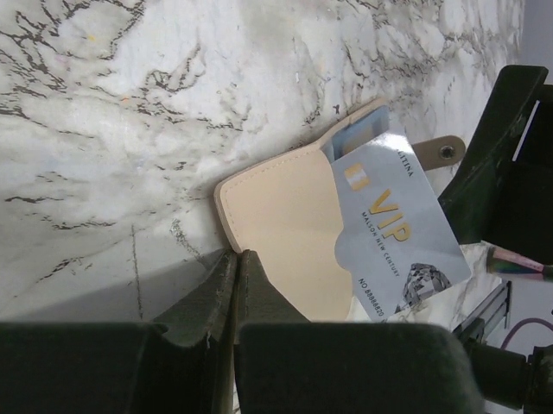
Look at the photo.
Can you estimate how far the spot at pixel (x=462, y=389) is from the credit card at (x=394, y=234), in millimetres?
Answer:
153
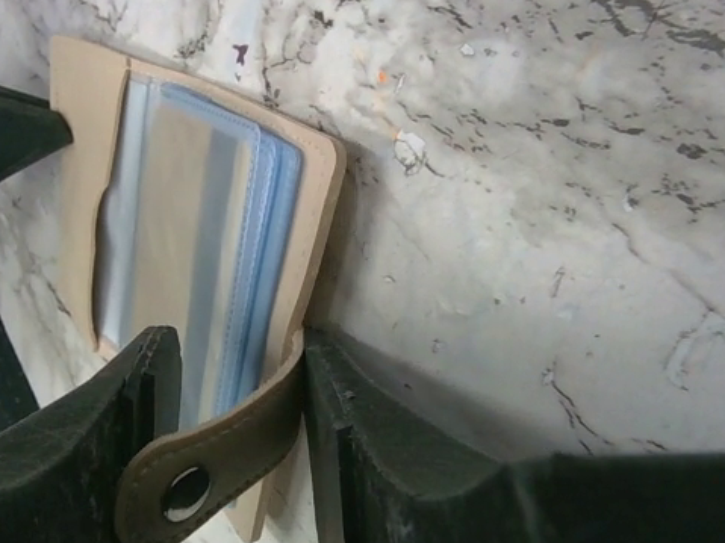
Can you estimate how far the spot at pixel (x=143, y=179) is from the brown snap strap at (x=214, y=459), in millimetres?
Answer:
114
